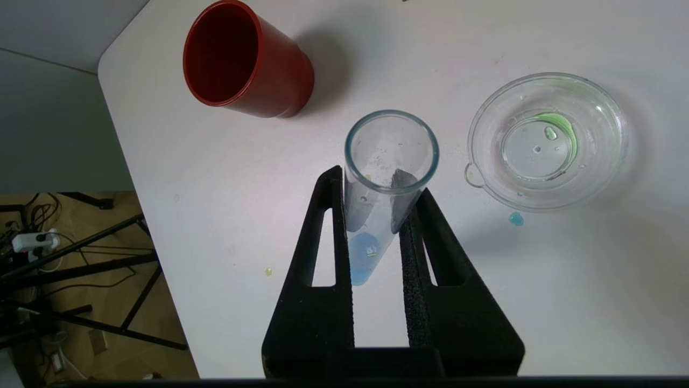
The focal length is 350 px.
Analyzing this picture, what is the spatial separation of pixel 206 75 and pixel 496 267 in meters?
0.29

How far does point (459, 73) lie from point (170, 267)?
39.1cm

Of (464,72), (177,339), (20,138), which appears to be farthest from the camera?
(177,339)

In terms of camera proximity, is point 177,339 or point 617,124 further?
point 177,339

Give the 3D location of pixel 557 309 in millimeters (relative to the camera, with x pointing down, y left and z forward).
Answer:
(86, -158, 251)

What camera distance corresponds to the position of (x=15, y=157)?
0.61m

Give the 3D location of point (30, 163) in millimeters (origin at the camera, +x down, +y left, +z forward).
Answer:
(-52, 581, 644)

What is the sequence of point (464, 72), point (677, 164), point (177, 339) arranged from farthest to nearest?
1. point (177, 339)
2. point (464, 72)
3. point (677, 164)

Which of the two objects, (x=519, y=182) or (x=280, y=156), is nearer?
(x=519, y=182)

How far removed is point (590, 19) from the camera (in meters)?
0.24

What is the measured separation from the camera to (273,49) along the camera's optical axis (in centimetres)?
26.6

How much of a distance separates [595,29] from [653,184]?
114 millimetres

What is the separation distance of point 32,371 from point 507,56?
2.84 metres

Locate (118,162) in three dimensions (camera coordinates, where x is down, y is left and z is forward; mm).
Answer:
(-66, 506, 782)

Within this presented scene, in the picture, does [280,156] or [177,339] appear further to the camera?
[177,339]

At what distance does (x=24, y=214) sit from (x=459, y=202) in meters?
2.71

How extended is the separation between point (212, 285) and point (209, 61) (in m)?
0.24

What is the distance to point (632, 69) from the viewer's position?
233 mm

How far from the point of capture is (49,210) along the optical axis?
1961mm

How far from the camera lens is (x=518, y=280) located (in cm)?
26.2

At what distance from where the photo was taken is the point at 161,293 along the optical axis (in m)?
1.57

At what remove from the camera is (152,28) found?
1.443ft

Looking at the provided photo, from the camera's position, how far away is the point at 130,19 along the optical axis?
1.485 ft
